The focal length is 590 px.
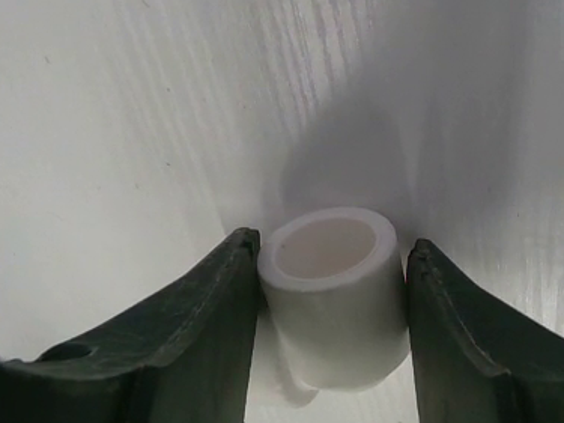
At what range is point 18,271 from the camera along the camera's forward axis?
0.762 feet

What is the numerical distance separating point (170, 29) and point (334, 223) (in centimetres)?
6.1

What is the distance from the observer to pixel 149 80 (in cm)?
15.1

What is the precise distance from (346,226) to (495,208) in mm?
36

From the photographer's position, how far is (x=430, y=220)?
0.143m

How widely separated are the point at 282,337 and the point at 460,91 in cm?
6.8

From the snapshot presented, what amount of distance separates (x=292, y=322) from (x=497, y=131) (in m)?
0.060

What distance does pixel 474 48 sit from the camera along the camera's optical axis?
0.113 metres

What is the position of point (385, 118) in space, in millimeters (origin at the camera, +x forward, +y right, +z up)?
(130, 23, 21)

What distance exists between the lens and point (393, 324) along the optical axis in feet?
0.434

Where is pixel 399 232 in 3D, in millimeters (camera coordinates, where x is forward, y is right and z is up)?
(149, 30, -5)

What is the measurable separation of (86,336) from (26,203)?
0.130m

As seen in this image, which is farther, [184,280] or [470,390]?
[184,280]

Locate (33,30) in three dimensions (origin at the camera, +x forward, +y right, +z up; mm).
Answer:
(157, -64, 47)

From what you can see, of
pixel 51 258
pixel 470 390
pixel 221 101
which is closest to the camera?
pixel 470 390

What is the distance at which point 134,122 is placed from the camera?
163mm

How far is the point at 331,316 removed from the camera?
0.125 meters

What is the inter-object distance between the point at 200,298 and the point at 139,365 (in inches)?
1.26

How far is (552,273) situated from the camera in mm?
137

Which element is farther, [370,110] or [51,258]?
[51,258]

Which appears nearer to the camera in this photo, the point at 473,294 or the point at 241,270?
the point at 473,294

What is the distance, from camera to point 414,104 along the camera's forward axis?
0.412ft

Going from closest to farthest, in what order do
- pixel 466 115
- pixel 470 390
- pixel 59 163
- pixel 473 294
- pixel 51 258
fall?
1. pixel 470 390
2. pixel 473 294
3. pixel 466 115
4. pixel 59 163
5. pixel 51 258
